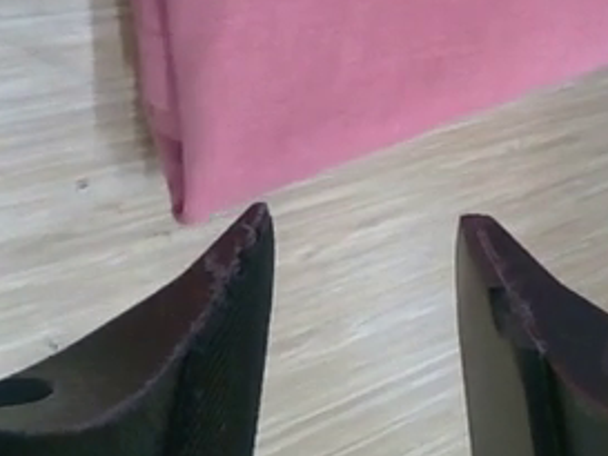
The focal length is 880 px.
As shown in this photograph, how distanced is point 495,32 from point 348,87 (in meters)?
0.054

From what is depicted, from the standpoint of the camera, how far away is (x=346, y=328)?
13.90 inches

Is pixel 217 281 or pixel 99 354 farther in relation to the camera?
pixel 217 281

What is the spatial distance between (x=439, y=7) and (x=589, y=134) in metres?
0.165

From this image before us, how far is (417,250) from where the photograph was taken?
0.351m

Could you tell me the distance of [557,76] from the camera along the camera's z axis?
0.283m

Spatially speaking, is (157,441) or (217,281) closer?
(157,441)

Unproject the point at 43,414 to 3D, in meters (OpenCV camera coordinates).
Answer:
(-0.019, 0.013, 0.068)

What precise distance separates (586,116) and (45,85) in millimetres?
234

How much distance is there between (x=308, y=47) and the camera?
0.223 m

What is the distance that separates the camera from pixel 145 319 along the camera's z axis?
0.099 metres

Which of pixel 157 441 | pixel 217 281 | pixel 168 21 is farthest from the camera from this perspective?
pixel 168 21

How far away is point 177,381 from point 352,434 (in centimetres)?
32.8

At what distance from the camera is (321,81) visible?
0.230 metres

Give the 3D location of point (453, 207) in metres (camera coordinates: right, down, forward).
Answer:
(0.060, -0.008, 0.349)

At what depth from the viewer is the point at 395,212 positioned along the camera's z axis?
13.02 inches

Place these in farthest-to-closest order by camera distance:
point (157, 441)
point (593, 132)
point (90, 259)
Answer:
point (593, 132) > point (90, 259) > point (157, 441)

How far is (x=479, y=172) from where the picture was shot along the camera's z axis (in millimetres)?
346

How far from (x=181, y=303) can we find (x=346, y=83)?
14.2cm

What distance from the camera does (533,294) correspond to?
0.330 feet

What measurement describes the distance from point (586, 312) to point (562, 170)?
11.71 inches

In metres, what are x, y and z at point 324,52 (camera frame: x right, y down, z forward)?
(0.005, -0.046, 0.226)
